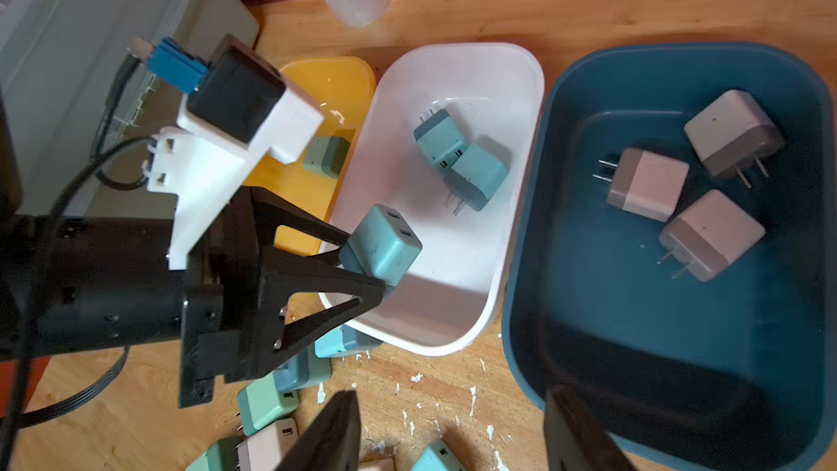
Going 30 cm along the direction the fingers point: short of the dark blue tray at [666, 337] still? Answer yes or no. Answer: No.
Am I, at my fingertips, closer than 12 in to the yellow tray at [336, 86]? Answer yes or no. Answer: No.
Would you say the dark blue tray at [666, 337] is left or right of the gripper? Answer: right
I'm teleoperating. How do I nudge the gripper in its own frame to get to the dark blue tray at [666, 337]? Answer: 15.1 cm to the right, 10.0 cm down, 12.3 cm forward.
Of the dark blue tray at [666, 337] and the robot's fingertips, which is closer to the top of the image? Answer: The dark blue tray at [666, 337].
